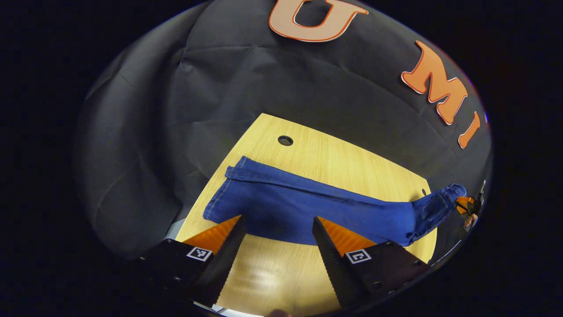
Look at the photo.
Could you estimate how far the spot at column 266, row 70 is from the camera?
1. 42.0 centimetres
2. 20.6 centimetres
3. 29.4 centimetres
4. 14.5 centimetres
1
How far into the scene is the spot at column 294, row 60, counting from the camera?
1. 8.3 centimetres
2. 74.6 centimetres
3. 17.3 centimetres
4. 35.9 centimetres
4
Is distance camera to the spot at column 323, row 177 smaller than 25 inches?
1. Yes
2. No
1
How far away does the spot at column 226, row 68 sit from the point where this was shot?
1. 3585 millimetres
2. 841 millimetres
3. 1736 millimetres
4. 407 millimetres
4
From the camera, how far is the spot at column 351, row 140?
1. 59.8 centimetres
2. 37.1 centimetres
1
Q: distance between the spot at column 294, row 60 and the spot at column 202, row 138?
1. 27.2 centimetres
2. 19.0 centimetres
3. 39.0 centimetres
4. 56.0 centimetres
4
